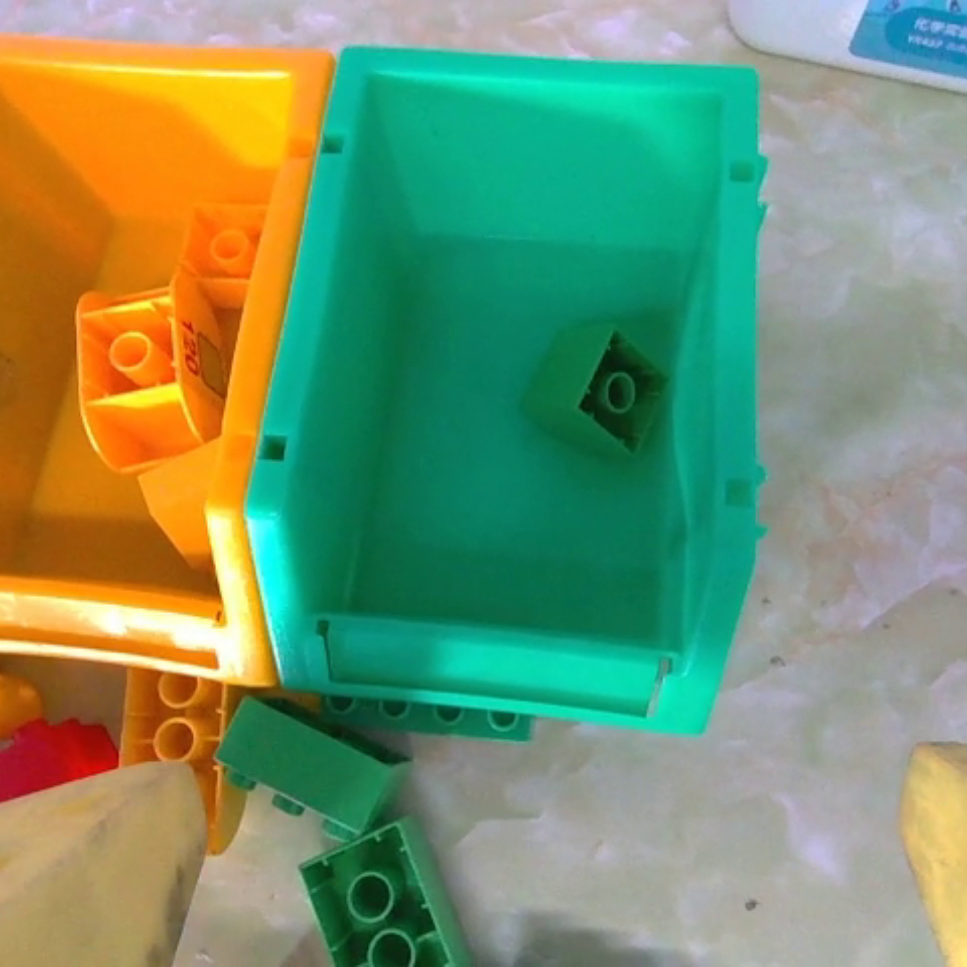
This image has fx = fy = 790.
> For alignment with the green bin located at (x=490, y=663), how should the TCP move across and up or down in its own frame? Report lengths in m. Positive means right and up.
[-0.014, -0.062]
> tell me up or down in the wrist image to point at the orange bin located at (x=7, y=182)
up
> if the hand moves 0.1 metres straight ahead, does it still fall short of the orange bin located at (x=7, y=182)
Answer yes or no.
yes
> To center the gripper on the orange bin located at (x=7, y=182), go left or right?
left
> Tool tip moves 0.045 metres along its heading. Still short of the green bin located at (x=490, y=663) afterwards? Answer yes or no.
yes
